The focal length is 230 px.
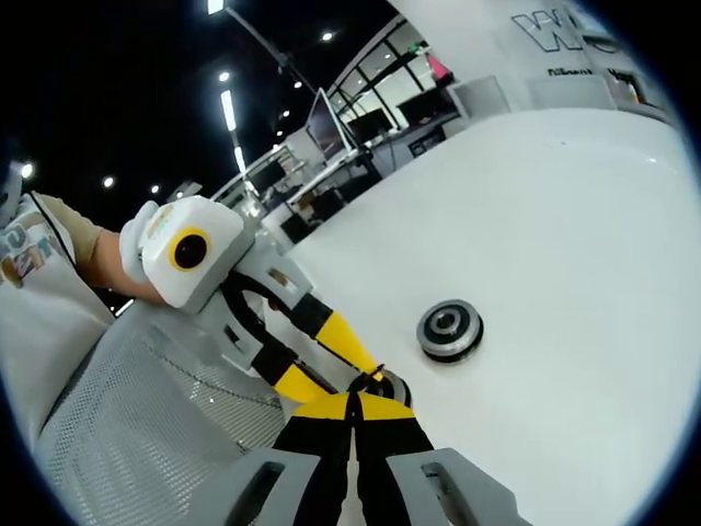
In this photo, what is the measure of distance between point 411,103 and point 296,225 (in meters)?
2.28

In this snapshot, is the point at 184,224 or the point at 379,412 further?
the point at 184,224

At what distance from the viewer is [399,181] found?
539 mm

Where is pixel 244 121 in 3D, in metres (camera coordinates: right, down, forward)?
(-1.637, -2.370, 2.617)

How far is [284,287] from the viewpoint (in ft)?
0.48

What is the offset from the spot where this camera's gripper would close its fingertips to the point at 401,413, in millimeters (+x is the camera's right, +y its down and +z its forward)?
(15, -7, -45)

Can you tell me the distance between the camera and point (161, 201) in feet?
8.77

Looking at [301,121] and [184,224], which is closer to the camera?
[184,224]

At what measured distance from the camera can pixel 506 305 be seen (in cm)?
13.9

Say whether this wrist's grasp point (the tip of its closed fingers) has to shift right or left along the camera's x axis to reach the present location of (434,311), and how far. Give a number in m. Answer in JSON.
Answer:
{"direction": "right", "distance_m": 0.052}

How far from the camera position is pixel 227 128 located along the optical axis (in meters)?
2.49

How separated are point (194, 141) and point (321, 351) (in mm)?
3514

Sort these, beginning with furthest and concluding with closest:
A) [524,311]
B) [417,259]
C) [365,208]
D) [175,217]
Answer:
[365,208] → [417,259] → [524,311] → [175,217]

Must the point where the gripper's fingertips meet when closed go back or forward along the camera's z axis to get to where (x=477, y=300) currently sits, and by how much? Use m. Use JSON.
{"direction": "forward", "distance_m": 0.033}

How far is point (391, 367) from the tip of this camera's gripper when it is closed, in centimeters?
4.1

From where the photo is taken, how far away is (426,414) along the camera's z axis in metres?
0.12

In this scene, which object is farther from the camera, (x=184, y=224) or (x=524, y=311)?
(x=524, y=311)

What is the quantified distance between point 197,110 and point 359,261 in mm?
2993

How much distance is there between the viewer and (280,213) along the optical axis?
119.64 inches

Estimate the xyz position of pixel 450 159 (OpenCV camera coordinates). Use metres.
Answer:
(0.231, -0.282, 0.464)

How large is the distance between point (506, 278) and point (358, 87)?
4.08 metres

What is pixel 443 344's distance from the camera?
0.13 m

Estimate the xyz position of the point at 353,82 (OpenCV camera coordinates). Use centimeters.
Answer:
(-0.3, -320.0, 279.0)

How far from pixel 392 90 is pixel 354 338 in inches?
147.75

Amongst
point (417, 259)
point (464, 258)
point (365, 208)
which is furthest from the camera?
point (365, 208)

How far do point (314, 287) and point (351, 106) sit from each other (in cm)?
403.4

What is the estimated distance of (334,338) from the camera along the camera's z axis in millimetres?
133
